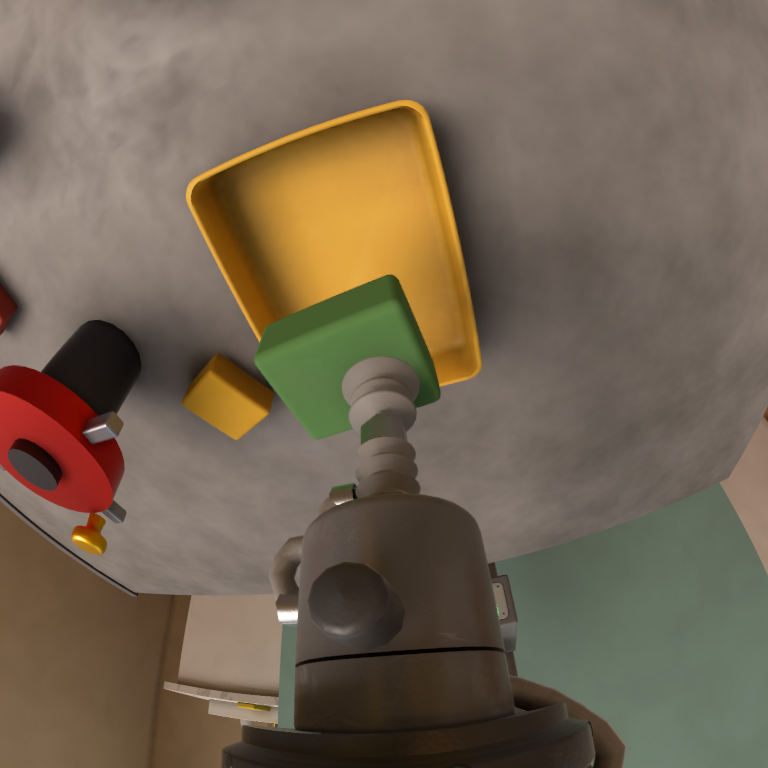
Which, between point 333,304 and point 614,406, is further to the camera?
point 614,406

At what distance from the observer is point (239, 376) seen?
240 mm

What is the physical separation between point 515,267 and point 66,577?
2798mm

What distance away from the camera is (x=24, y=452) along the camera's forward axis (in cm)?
13.9

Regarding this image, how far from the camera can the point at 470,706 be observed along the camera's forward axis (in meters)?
0.04

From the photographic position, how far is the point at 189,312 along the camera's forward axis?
0.713 ft

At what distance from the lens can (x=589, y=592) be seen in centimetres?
112.2

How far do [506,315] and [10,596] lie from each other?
2.62m

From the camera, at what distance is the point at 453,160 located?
6.73 inches

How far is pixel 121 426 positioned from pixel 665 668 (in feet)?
5.09

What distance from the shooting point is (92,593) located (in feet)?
5.83

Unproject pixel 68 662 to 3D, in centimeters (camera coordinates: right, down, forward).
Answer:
(-189.5, 167.3, 134.4)

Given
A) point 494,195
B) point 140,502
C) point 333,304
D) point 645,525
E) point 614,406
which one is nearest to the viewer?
point 333,304

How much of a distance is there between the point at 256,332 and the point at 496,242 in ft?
0.45

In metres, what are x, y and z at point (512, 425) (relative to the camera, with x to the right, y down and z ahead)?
(0.102, 0.033, 0.296)

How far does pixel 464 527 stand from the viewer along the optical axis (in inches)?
2.74

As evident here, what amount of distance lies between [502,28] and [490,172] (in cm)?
7.9

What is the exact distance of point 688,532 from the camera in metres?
1.11

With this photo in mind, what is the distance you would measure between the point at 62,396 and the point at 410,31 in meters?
0.24

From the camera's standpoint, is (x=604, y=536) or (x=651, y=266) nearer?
(x=651, y=266)

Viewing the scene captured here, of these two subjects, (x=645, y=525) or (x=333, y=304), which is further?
(x=645, y=525)

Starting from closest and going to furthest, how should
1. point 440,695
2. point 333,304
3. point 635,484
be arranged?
point 440,695 < point 333,304 < point 635,484

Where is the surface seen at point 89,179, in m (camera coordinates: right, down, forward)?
(-0.167, -0.116, 0.154)
